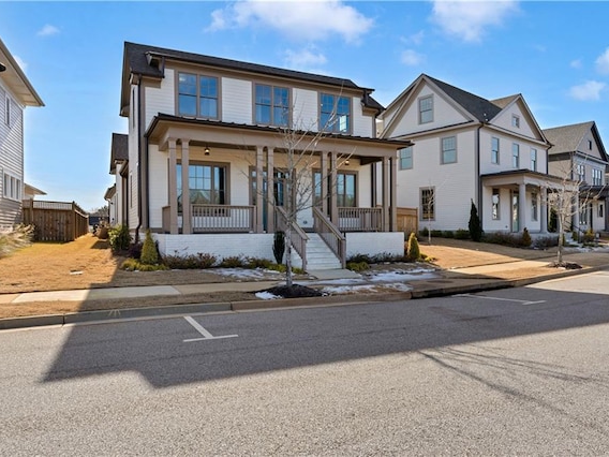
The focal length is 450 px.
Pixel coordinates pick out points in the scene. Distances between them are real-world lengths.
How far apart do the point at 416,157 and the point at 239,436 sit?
94.4 ft

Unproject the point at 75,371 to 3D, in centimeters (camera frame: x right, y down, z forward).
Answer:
(-260, 162, 507)

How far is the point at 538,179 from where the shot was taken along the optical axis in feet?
94.8

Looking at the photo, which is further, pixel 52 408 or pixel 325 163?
pixel 325 163

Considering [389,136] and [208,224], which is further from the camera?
[389,136]

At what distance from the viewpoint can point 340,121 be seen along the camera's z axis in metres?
20.5

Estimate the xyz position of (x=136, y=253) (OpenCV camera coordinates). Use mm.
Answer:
(-5880, 881, 15739)

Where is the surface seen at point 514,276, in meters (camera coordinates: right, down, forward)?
(6.56, 1.49, 14.46)

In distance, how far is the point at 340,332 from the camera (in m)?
7.20

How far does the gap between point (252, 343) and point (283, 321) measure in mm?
1729

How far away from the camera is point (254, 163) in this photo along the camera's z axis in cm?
1760

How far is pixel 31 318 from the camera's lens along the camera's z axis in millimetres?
7509

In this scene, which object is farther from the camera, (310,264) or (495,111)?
(495,111)

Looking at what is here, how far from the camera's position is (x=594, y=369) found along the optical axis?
532 cm

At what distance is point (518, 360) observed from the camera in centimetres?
563

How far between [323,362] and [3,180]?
1806cm

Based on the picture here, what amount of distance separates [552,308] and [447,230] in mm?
20026

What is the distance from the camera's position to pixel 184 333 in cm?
702

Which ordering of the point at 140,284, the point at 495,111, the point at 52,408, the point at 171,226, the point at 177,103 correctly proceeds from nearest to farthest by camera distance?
1. the point at 52,408
2. the point at 140,284
3. the point at 171,226
4. the point at 177,103
5. the point at 495,111

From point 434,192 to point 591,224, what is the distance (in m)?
20.3

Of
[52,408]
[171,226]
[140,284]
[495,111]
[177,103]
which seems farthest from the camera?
[495,111]

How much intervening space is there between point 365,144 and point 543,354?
43.4ft

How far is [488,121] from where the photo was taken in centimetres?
2787
